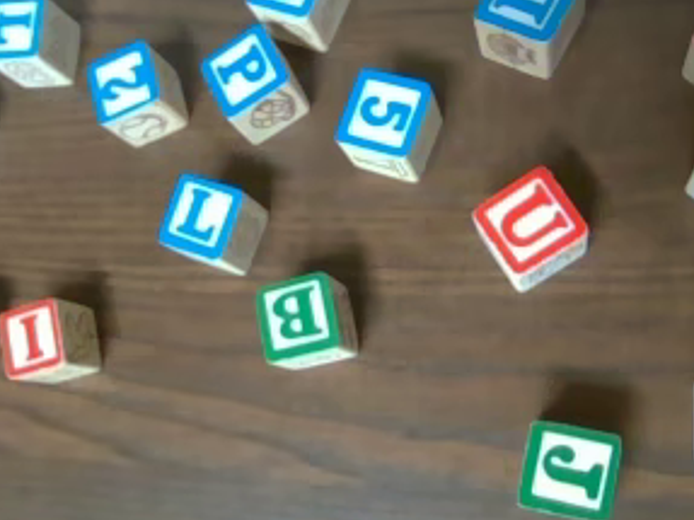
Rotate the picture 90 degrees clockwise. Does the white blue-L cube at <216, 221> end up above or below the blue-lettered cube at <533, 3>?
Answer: above
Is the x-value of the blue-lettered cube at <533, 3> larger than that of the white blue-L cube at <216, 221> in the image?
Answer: yes
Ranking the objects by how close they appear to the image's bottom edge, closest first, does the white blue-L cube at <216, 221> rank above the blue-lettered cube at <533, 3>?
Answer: yes
